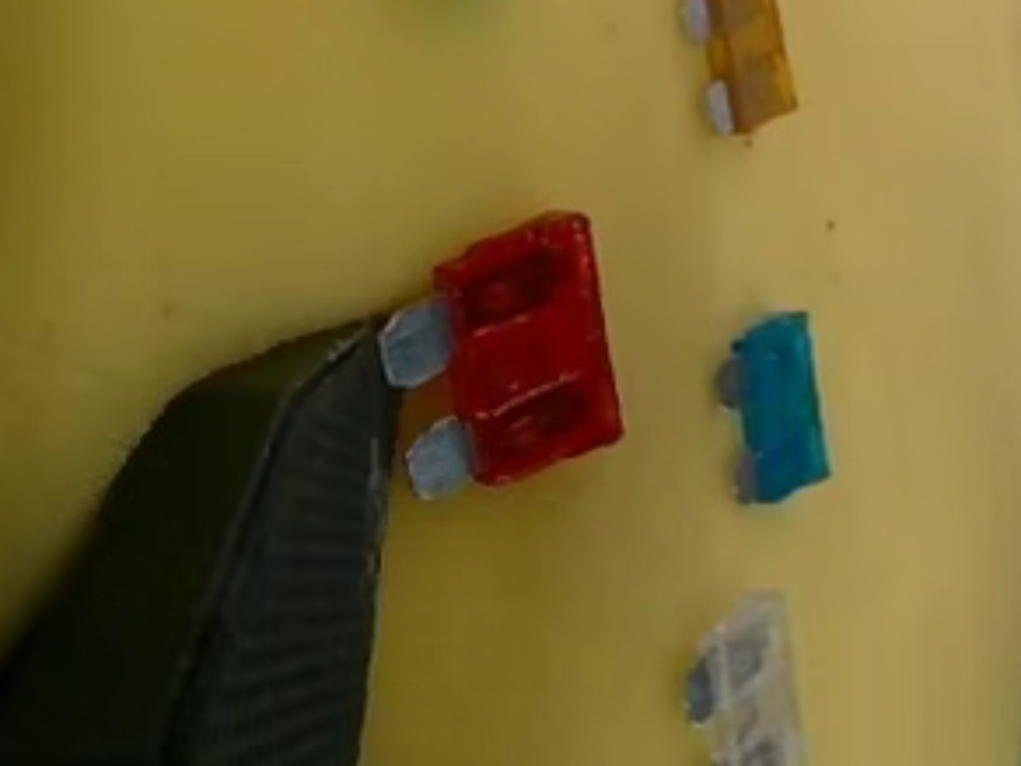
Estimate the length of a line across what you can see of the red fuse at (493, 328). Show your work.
True size ≈ 1.7 cm
Edges: (475, 245), (527, 477)
Apparent size = √((527 - 475)² + (477 - 245)²) = 238 px
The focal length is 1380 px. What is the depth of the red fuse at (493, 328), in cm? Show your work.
Distance from the camera = focal length · true size / apparent size = 1380 · 1.7 / 238 = 9.9 cm
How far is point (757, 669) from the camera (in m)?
0.133
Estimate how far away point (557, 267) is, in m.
0.101
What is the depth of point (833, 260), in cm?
17.8
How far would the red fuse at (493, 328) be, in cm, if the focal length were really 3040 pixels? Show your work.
Distance from the camera = focal length · true size / apparent size = 3040 · 1.7 / 238 = 21.7 cm
